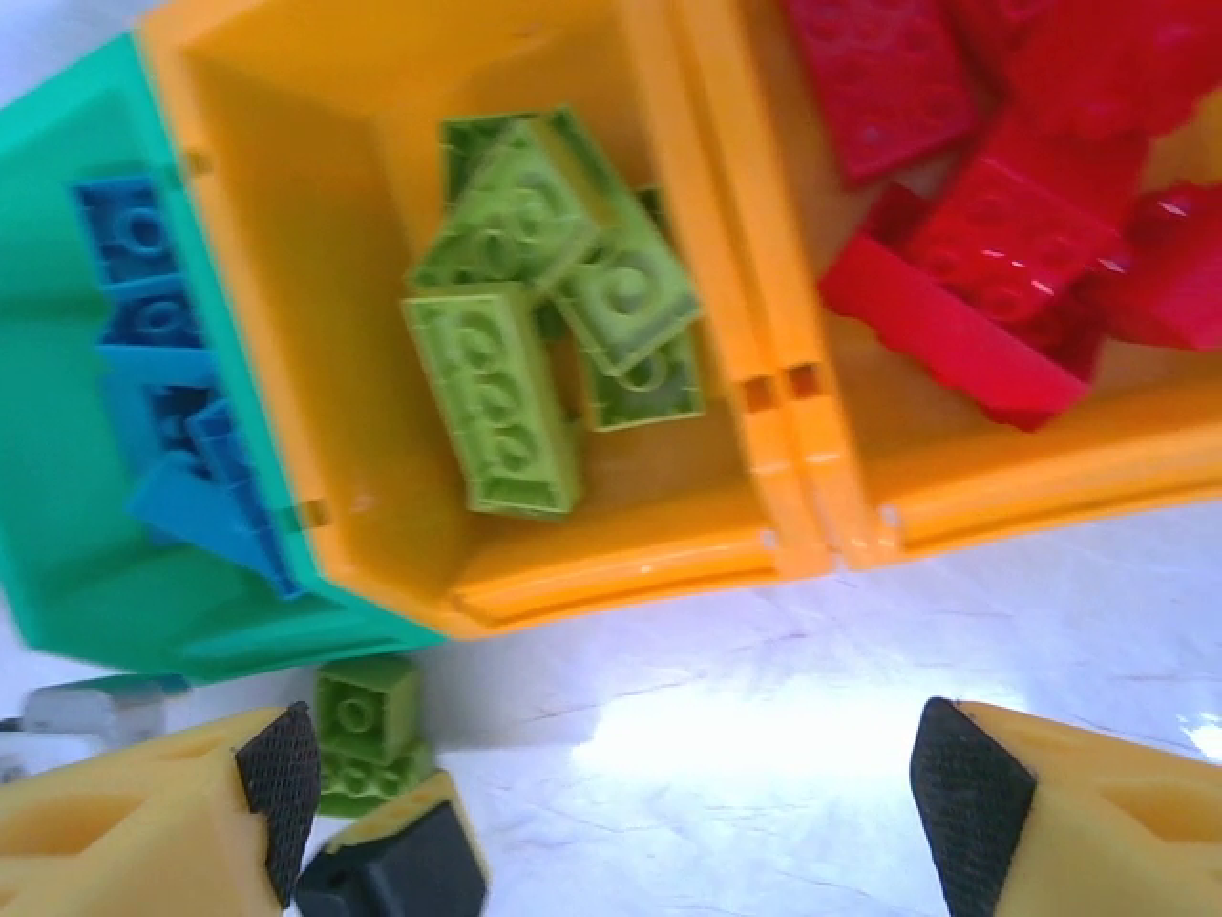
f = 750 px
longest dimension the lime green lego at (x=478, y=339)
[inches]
2.6in
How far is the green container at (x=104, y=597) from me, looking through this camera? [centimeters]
25.6cm
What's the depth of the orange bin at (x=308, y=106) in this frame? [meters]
0.210m
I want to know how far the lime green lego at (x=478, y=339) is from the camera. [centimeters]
19.1cm
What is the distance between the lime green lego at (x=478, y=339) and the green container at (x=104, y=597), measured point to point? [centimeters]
17.3cm
